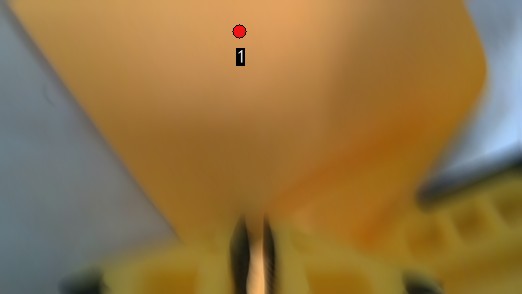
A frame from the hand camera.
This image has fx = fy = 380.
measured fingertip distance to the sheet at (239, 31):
2.0 inches
